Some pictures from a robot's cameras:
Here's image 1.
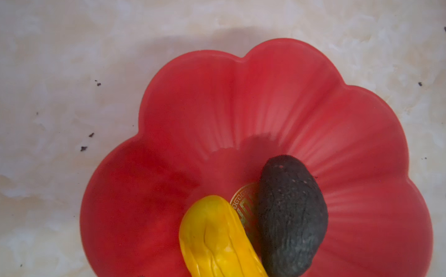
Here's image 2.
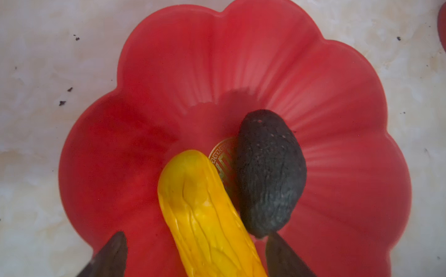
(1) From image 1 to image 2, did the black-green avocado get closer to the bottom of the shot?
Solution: no
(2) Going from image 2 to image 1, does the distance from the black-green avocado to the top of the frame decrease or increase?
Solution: increase
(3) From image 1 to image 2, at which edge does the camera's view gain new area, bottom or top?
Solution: bottom
